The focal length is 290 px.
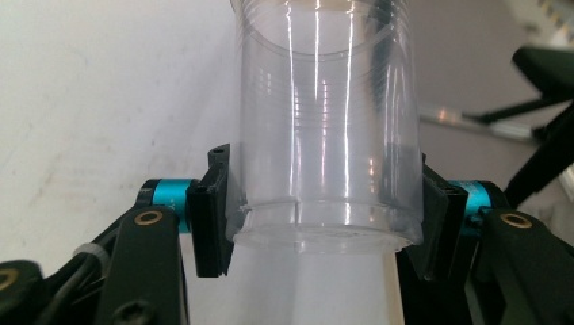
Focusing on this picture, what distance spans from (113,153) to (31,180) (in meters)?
0.059

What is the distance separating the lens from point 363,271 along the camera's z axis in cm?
21.4

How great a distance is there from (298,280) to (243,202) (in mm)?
139

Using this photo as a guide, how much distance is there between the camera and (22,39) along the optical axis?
0.324 m

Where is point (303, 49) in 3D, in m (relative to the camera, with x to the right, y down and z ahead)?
(0.005, -0.035, 0.091)

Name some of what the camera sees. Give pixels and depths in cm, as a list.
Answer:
- cup (325, 136): 8.6 cm

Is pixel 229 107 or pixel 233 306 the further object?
pixel 229 107

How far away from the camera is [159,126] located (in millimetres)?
273

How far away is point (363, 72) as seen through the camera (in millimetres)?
91

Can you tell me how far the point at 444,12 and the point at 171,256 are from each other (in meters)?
2.682

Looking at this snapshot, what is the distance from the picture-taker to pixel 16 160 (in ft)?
0.769

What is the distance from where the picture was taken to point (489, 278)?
72 mm

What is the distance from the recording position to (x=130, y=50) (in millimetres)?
336

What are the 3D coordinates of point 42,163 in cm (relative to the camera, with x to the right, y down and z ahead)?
(-19.8, 0.0, 23.6)

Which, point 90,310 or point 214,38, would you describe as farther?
point 214,38

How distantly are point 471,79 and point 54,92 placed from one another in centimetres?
194.4

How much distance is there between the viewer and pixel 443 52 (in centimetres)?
182.4

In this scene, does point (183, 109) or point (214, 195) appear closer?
point (214, 195)
